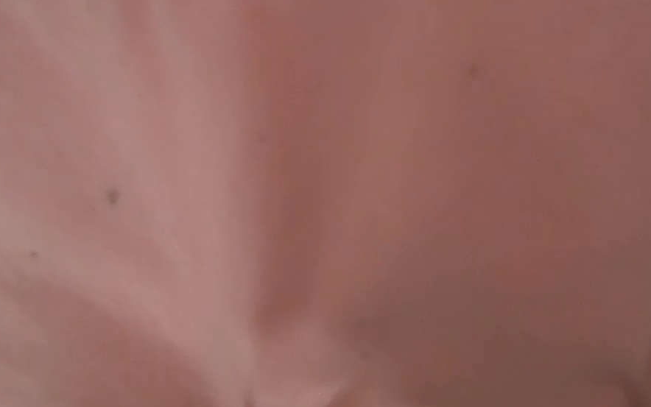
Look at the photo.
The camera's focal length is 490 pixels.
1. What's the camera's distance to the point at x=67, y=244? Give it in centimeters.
About 10.6 cm.
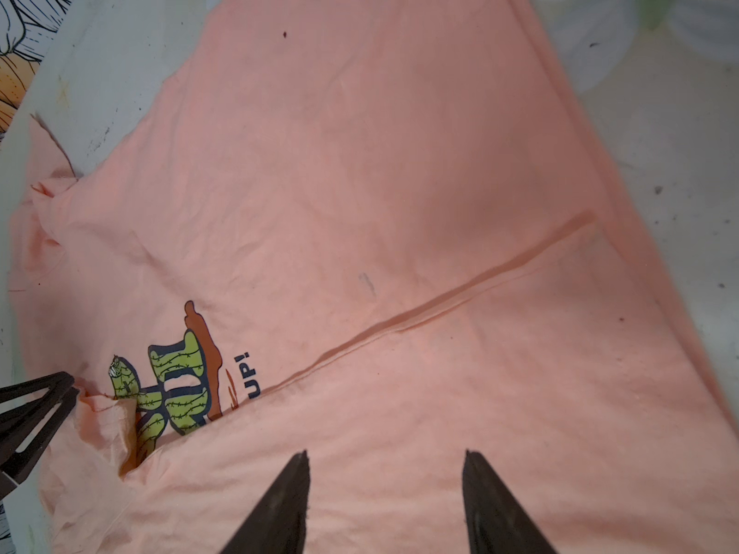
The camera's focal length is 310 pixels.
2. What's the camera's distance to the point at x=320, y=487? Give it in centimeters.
About 20.6 cm.
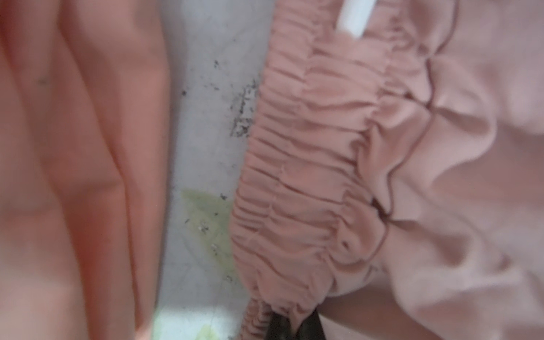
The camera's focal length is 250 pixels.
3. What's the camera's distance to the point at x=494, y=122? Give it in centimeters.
About 5.8 cm.
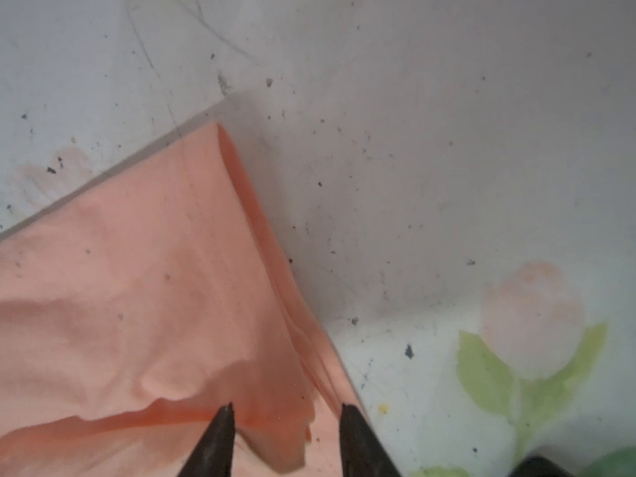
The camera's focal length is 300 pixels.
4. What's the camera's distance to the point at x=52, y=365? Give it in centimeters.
About 11.2 cm.
